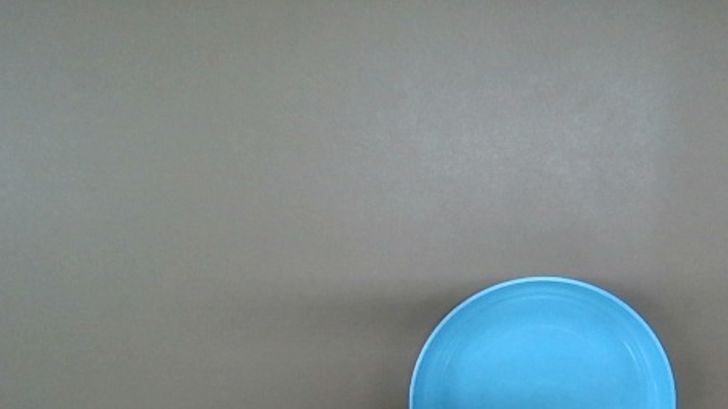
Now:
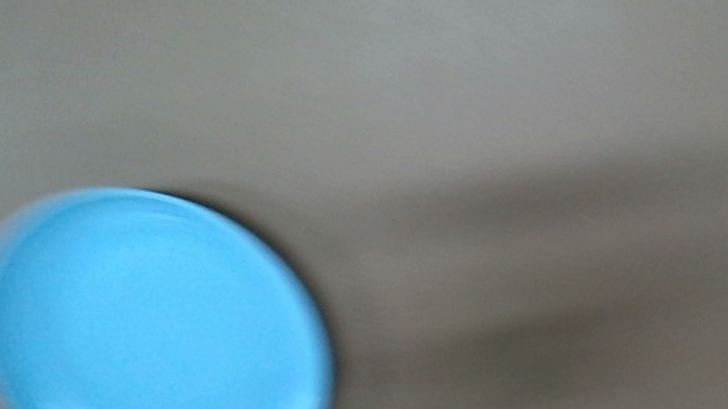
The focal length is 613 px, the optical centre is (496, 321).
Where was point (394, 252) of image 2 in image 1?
[725, 351]
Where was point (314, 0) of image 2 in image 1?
[720, 170]
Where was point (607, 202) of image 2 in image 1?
out of view
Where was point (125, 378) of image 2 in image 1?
out of view
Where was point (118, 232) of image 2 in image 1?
[530, 302]
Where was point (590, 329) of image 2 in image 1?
out of view
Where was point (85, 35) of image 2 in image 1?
[551, 162]
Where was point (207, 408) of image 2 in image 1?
out of view
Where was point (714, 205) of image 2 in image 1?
out of view
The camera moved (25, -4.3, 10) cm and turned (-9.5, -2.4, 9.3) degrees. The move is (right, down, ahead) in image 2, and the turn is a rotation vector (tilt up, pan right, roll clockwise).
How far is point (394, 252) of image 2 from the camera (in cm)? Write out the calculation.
Same point in image 1: (725, 351)
Lens distortion: small
With the camera's turn undone = (725, 351) rotated by (9.5, 2.4, -9.3) degrees = (751, 208)
Disparity in x = 751 - 394 = 357 px
Pixels from centre = 751 - 496 = 255 px
Depth = (focal length * move right - pixels from centre * move ahead) / disparity = (613 * 25 - 255 * 10) / 357 = (15325 - 2550) / 357 = 12775 / 357 = 35.8 cm
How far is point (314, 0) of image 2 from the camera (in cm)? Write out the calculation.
Same point in image 1: (720, 170)
Lens distortion: small
With the camera's turn undone = (720, 170) rotated by (9.5, 2.4, -9.3) degrees = (726, 13)
Disparity in x = 726 - 314 = 412 px
Pixels from centre = 726 - 496 = 230 px
Depth = (focal length * move right - pixels from centre * move ahead) / disparity = (613 * 25 - 230 * 10) / 412 = (15325 - 2300) / 412 = 13025 / 412 = 31.6 cm
